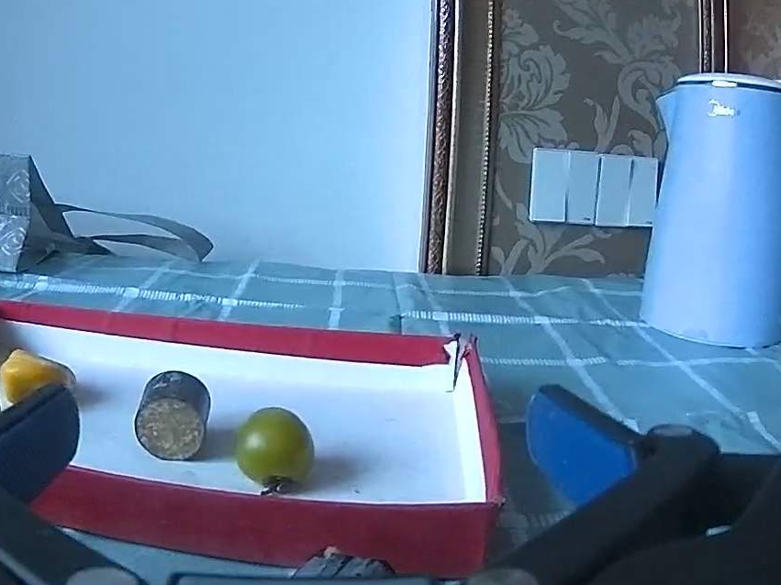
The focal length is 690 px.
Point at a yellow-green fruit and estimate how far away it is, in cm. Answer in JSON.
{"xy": [273, 448], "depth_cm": 28.2}
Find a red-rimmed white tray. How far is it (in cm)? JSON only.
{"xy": [406, 478], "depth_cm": 30.0}
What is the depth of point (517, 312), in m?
0.595
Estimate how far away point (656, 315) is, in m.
0.550
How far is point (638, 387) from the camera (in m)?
0.416
